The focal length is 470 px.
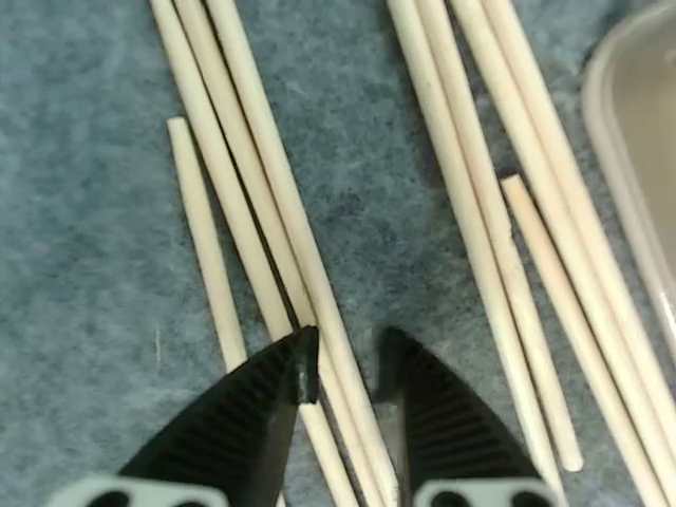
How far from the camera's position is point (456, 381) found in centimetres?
10.4

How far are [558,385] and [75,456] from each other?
12.9 cm

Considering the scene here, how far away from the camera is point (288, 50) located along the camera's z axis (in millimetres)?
108

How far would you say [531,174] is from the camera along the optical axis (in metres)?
0.113

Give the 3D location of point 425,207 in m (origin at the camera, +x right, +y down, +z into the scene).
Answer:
(0.018, -0.011, 0.117)

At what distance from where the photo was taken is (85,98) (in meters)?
0.108

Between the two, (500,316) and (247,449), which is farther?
(500,316)

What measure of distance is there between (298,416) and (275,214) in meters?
0.054

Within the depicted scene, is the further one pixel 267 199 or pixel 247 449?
pixel 267 199

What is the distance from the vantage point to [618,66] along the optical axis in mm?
107

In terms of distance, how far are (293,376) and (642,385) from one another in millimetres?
94

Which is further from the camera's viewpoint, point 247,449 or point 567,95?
point 567,95

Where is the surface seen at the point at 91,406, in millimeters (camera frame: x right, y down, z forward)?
(-67, 39, 123)

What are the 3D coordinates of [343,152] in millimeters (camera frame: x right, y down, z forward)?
(-2, -24, 113)

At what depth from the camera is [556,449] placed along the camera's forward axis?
0.434 feet

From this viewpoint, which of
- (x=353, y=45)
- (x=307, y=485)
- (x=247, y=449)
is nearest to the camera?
(x=247, y=449)

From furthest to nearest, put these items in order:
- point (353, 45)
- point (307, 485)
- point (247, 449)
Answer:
1. point (307, 485)
2. point (353, 45)
3. point (247, 449)

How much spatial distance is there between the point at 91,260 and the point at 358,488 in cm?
9.2

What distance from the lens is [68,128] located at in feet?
0.359

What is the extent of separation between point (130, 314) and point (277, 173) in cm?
5.1

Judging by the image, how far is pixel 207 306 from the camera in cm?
11.9

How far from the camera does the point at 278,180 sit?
0.112 metres
